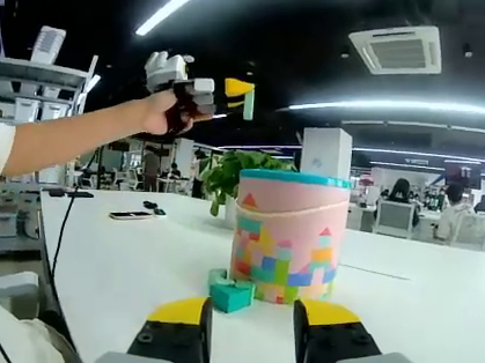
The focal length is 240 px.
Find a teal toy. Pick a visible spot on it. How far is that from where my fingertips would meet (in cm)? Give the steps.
Where the fingertips would meet: pixel (263, 289), depth ~ 12.8 cm
Teal toy: pixel (230, 291), depth ~ 31.8 cm
Forward = object depth - fingertip depth = 31.8 - 12.8 = 19.0 cm
Right of the fingertips ~ -2.8 cm
Down from the fingertips ~ 8.6 cm
Straight-line distance = sqrt(forward**2 + right**2 + down**2) = sqrt(19.0**2 + (-2.8)**2 + 8.6**2) = 21.0 cm
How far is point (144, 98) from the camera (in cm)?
36.5
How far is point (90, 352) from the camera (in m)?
0.167
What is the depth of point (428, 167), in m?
4.713
